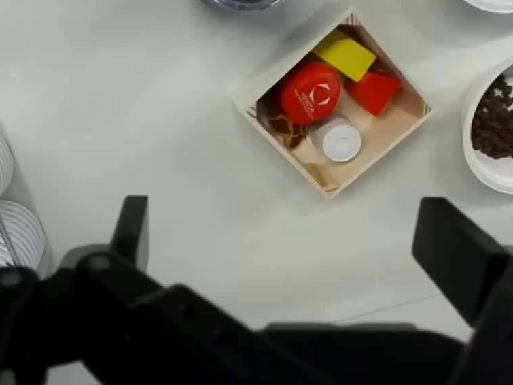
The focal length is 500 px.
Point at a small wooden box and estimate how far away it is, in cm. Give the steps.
Pixel: (384, 129)
Edge pixels: (283, 43), (379, 158)
Size in the image = sqrt((379 - 283)^2 + (158 - 43)^2) = 150 px
Real size: about 14.6 cm
Distance = focal length * real size / size in the image = 500 * 14.6 / 150 = 48.7 cm
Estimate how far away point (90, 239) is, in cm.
55.6
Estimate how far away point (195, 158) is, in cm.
53.0
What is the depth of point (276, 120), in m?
0.51
